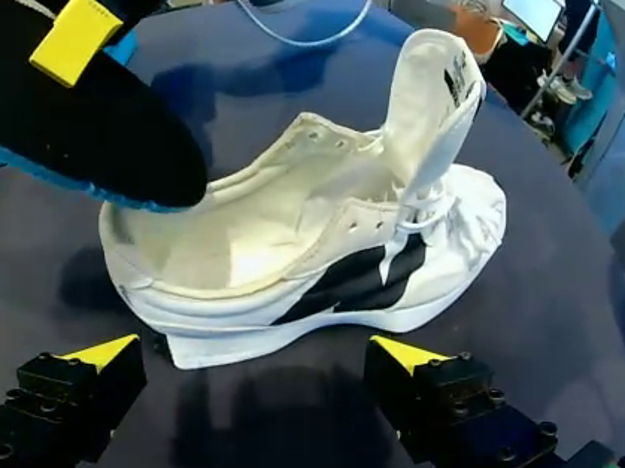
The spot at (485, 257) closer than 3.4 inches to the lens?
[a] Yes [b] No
[b] No
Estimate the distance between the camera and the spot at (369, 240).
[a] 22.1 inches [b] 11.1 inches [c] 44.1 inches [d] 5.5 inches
[d] 5.5 inches
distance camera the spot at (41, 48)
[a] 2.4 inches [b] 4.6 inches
[a] 2.4 inches
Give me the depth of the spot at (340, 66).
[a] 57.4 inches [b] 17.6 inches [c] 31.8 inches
[b] 17.6 inches
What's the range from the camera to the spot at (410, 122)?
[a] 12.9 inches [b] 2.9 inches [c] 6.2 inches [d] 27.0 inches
[c] 6.2 inches
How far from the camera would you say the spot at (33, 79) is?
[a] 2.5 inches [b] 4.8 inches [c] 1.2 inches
[a] 2.5 inches
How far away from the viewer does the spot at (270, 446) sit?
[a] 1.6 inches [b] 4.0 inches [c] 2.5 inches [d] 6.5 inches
[d] 6.5 inches
